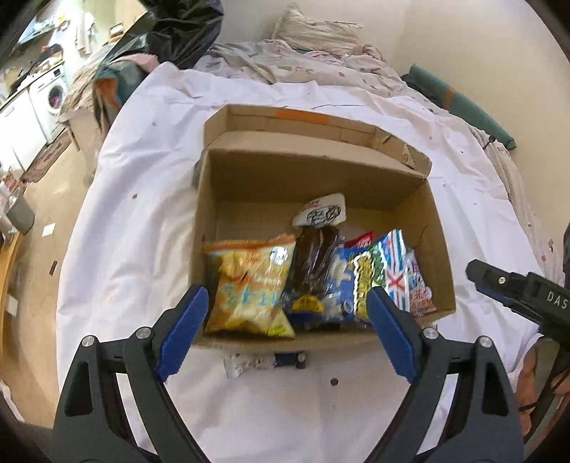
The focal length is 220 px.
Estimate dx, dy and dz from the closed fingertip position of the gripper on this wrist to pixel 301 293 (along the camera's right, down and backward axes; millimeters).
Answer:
(15, 30, -81)

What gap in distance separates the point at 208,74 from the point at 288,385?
74.2 cm

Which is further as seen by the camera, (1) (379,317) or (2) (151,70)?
(2) (151,70)

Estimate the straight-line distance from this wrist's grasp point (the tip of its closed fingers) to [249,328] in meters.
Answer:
0.069

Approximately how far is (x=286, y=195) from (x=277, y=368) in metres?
0.216

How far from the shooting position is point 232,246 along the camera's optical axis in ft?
0.657

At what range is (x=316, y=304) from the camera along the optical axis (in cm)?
20.0

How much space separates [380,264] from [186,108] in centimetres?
50.9

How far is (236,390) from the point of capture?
18.7 cm

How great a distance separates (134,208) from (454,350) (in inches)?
15.38

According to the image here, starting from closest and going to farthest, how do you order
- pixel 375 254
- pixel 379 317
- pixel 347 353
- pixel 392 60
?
pixel 379 317, pixel 375 254, pixel 347 353, pixel 392 60

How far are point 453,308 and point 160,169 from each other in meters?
0.495

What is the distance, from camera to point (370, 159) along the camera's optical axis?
9.87 inches

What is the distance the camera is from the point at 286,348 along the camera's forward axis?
150 mm

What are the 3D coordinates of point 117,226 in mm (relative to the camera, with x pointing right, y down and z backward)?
(-262, -3, -267)

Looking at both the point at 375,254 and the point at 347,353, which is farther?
the point at 347,353

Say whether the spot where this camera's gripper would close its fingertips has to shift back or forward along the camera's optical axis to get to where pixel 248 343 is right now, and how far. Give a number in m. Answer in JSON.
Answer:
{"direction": "forward", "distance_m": 0.025}

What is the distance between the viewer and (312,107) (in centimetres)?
58.9

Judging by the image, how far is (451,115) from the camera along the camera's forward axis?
0.614m

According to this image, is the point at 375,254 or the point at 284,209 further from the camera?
the point at 284,209

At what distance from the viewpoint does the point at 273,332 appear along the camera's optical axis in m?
0.172

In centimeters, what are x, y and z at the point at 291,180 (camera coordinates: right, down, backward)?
(0.7, -5.7, -25.9)

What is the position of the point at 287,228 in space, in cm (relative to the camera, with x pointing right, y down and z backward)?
(0.2, 0.0, -29.4)

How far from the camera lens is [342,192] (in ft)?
0.942

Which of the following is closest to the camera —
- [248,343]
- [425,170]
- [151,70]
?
[248,343]

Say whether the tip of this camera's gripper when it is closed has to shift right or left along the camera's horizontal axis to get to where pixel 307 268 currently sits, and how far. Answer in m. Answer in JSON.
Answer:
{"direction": "right", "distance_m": 0.022}

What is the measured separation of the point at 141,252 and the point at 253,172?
0.630ft
